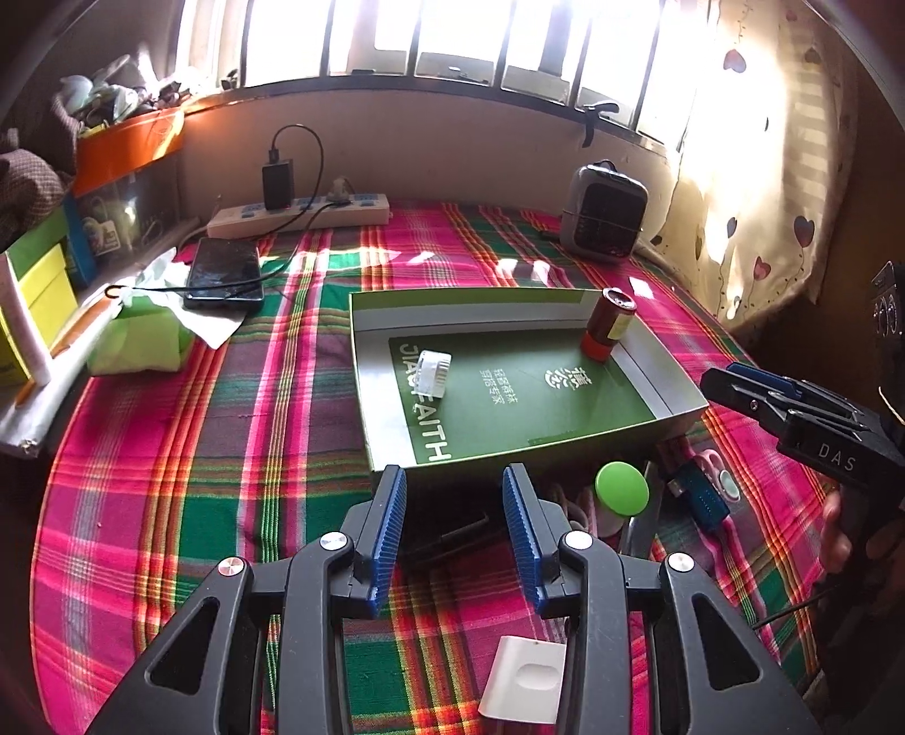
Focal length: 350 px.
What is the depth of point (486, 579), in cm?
15.0
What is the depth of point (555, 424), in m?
0.223
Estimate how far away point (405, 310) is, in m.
0.259
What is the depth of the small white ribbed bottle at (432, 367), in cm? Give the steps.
Physical size ~ 2.8 cm
Opposite edges: (427, 396), (435, 351)
Size in the image = sqrt((435 - 427)**2 + (396 - 351)**2) = 46 px
Distance from the camera = focal length * physical size / size in the image = 350 * 2.8 / 46 = 21.3 cm
